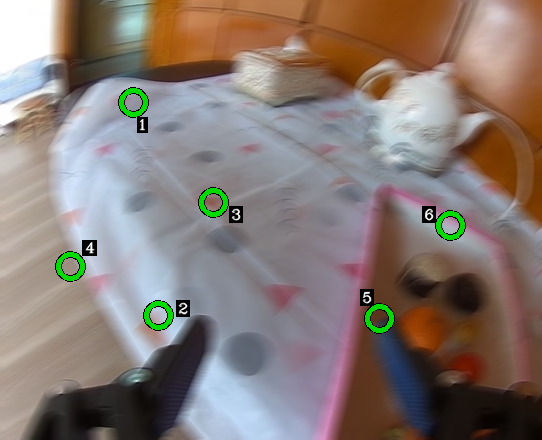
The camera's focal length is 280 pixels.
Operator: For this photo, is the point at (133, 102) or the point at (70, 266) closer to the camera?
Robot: The point at (133, 102).
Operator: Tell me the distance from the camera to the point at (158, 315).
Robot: 7.7 inches.
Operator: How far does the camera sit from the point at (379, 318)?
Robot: 8.0 inches.
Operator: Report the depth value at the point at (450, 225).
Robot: 11.6 inches.
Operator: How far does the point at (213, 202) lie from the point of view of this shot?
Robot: 10.8 inches.
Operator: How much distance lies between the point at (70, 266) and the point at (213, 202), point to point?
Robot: 32.4 inches.
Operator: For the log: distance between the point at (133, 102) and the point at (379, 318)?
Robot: 19.9 inches.
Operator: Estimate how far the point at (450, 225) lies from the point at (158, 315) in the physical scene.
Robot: 13.1 inches.
